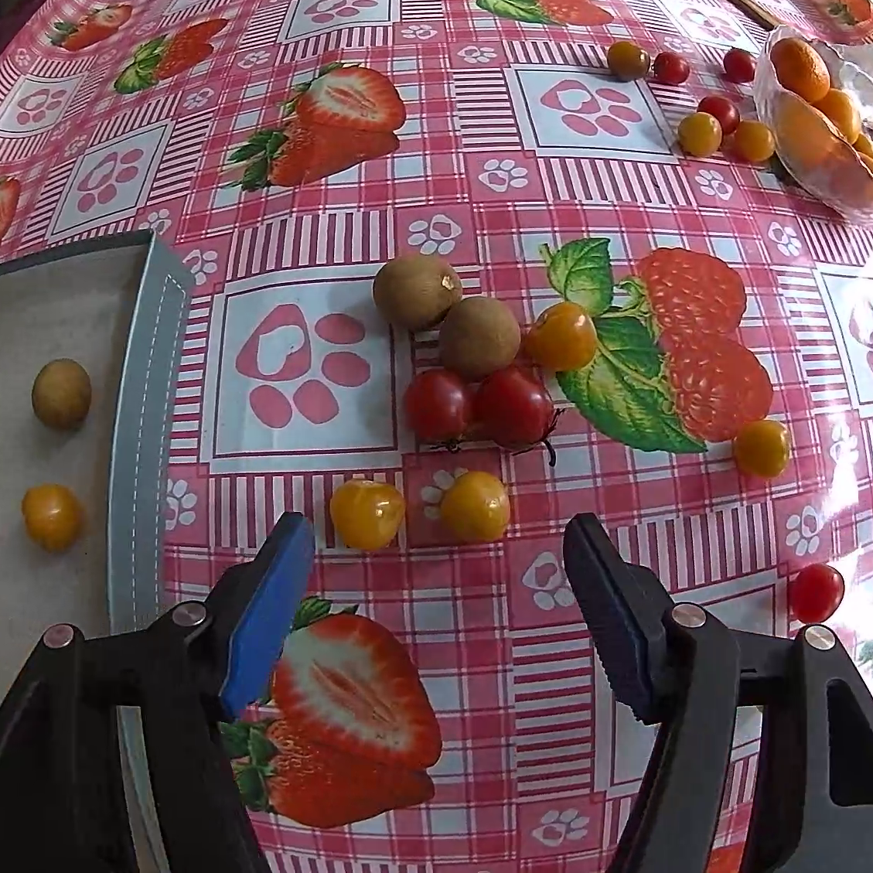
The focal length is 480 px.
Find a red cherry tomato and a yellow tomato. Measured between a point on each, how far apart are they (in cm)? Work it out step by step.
Red cherry tomato: pixel (438, 400), depth ≈ 13.3 cm
Yellow tomato: pixel (364, 508), depth ≈ 12.7 cm
Offset across the image ≈ 3.6 cm
Depth offset = 13.3 − 12.7 = 0.6 cm
Straight-line distance = √(offset across the image² + depth offset²) = √(3.6² + 0.6²) = 3.6 cm
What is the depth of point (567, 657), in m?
0.13
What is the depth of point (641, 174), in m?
0.17
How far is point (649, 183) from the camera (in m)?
0.17
